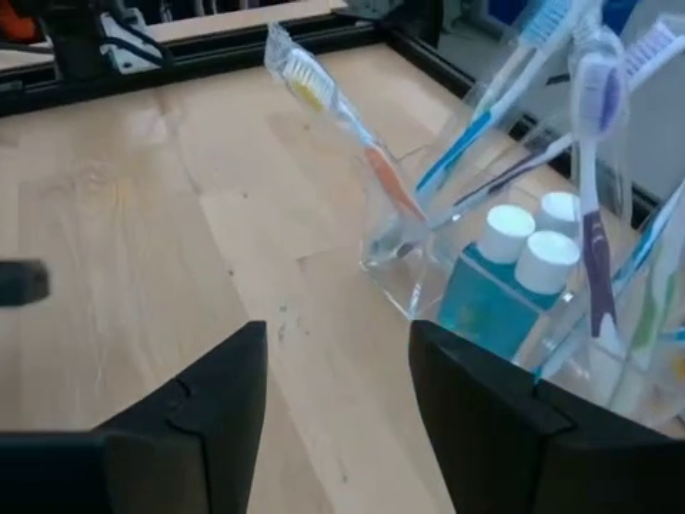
The toothbrush @ [550, 27] relative to the end effector axis, up/down, as seen from the wrist camera? 82 mm up
How far away does the toothbrush @ [550, 27] sit from the point where this was shot? about 212 mm
Should you shift left or right to be lined up with the toothbrush @ [550, 27]? right
